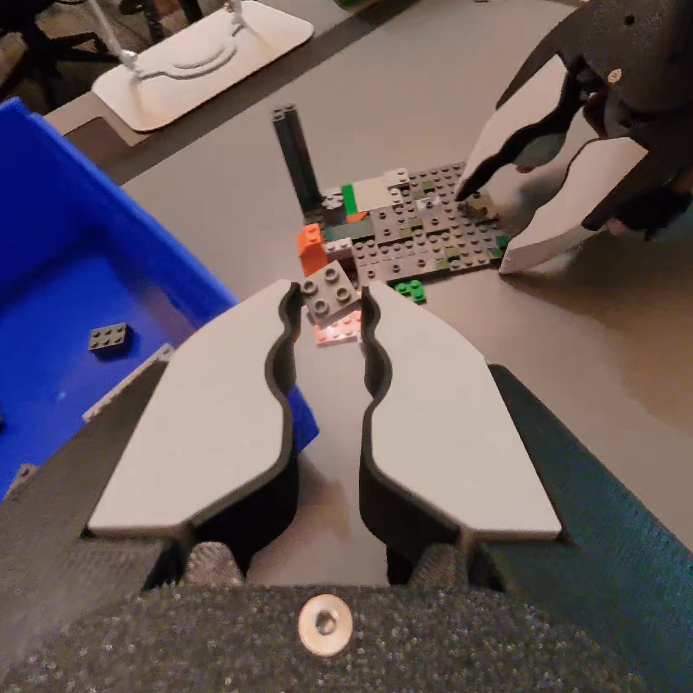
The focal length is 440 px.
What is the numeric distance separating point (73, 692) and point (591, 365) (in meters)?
0.246

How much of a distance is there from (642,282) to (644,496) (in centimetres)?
11.9

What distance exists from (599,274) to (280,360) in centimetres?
23.3

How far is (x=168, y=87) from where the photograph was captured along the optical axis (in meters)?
0.447

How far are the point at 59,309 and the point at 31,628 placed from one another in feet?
1.059

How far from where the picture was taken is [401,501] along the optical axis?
2.73 inches

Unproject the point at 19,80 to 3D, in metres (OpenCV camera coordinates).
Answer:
(-1.455, -1.188, 1.848)

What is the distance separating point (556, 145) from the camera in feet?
0.903

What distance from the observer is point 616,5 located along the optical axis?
197 millimetres

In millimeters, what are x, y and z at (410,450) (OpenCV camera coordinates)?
(11, 17, 76)

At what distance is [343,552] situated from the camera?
0.698 feet

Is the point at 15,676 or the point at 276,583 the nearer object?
the point at 15,676

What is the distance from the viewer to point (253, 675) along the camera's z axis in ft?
0.155

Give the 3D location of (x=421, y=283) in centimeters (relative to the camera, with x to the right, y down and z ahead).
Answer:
(4.7, -4.1, 27.9)

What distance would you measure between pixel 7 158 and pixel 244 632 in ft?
1.217

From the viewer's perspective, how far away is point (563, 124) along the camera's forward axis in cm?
23.9

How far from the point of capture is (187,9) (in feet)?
5.448

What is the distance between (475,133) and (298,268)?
0.582 ft

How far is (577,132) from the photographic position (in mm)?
320

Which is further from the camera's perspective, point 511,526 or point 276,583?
point 276,583
